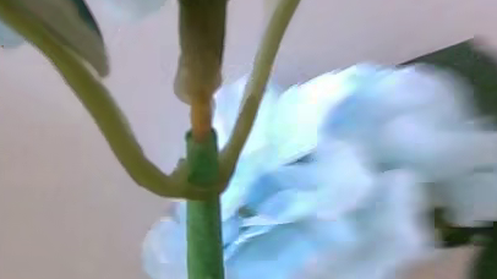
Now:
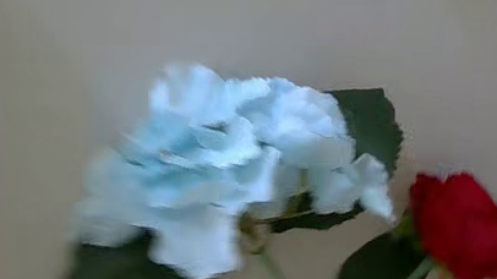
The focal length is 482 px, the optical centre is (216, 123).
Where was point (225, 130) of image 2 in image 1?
[314, 160]
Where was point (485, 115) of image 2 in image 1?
out of view
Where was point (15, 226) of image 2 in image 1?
out of view
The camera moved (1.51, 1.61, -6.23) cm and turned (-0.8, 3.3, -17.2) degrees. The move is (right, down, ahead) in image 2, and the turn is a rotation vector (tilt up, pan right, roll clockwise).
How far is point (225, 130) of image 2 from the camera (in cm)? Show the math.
In image 1: (314, 160)
Lens distortion: small
Without the rotation = (314, 160) rotated by (0.8, -3.3, 17.2) degrees = (272, 176)
Shift in x = 272 - 225 = 47 px
Pixels from centre = 272 - 216 = 56 px
Depth = (focal length × move right - pixels from centre × move ahead) / shift = (482 × 1.51 - 56 × (-6.23)) / 47 = (727.82 - (-348.88)) / 47 = 1076.7 / 47 = 22.9 cm
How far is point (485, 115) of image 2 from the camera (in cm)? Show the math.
In image 1: out of view, so can't triangulate
Depth ≈ 35.1 cm
